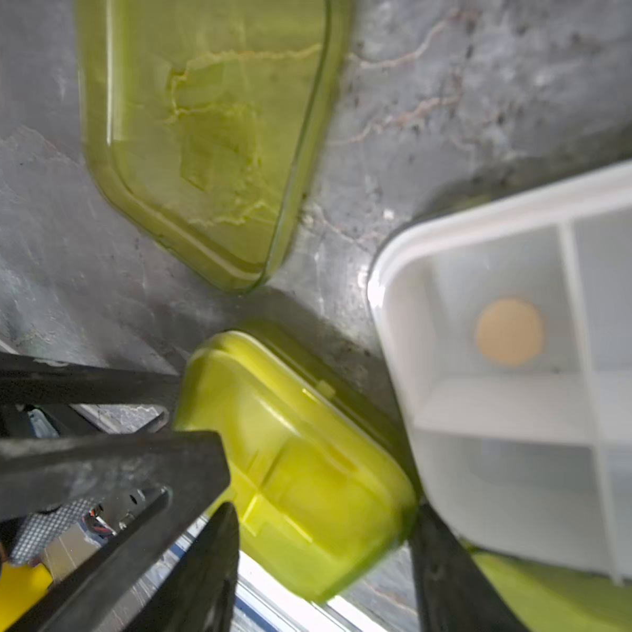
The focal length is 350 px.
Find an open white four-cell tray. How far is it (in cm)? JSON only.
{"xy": [609, 383], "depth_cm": 6.6}
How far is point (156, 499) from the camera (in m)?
0.09
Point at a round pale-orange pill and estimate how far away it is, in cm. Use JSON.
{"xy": [510, 331], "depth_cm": 7.2}
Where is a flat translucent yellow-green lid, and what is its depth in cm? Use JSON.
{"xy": [203, 137], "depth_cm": 9.4}
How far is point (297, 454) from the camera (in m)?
0.09
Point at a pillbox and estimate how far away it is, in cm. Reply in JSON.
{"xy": [296, 454], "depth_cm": 9.1}
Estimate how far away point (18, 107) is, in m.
0.13
